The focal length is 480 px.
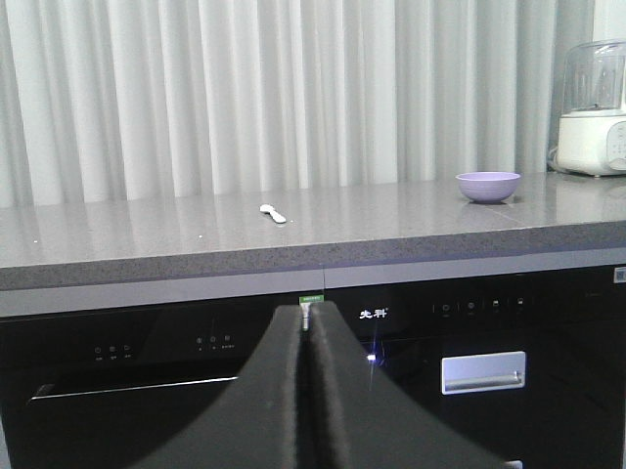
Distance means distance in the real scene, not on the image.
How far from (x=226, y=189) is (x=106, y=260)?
2.193 feet

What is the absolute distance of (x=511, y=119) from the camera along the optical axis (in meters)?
1.457

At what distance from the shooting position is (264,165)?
1433 millimetres

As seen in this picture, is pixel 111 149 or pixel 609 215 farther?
pixel 111 149

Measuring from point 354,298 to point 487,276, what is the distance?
0.244m

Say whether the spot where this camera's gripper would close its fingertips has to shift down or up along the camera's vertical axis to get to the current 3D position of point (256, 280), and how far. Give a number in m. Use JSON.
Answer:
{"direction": "down", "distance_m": 0.088}

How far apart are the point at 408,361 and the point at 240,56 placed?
3.114ft

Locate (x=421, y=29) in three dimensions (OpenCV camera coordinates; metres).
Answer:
(0.340, -0.527, 1.396)

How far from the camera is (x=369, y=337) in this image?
0.888 meters

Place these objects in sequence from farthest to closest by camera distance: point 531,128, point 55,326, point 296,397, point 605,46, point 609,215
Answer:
point 531,128, point 605,46, point 609,215, point 55,326, point 296,397

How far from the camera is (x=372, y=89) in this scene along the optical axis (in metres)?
1.435

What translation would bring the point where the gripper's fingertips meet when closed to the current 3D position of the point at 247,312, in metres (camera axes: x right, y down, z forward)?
(-0.096, 0.145, 0.737)

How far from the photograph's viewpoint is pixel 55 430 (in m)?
0.858

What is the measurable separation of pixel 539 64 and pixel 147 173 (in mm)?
1208

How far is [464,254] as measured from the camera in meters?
0.859

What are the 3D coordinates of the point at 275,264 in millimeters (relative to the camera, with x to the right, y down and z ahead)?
(-46, 88, 836)

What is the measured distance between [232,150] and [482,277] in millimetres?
843

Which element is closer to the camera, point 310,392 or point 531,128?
point 310,392

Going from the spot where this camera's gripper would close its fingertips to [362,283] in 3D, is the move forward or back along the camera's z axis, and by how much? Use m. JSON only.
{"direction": "forward", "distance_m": 0.743}

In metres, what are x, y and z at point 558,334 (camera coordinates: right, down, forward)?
(0.477, 0.226, 0.915)

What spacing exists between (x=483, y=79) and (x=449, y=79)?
10.3 centimetres

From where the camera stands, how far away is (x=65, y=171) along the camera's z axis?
1.433m

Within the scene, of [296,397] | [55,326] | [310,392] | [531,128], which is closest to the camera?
[296,397]

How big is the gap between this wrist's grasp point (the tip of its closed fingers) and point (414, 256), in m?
0.758

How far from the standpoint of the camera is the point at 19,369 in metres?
0.834

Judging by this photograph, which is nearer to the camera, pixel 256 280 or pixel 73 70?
pixel 256 280

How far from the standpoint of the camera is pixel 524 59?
1.460m
